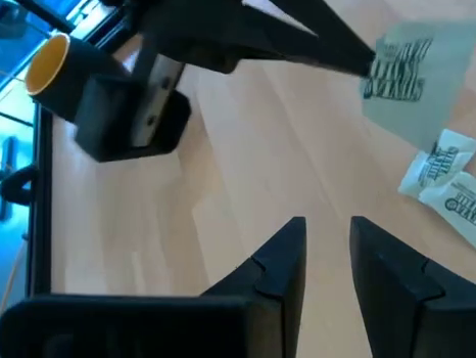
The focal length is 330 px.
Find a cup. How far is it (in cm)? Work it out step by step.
Position in the image: (66, 60)
Endpoints: (48, 109), (94, 47)
Size in pixels = √((94 - 48)² + (109 - 47)²) = 77 px
Physical size ≈ 9.4 cm
Distance = focal length · physical size / size in pixels = 330 · 9.4 / 77 = 40.3 cm
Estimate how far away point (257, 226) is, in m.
0.31
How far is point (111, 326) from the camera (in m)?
0.04
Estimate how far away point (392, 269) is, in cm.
7.2
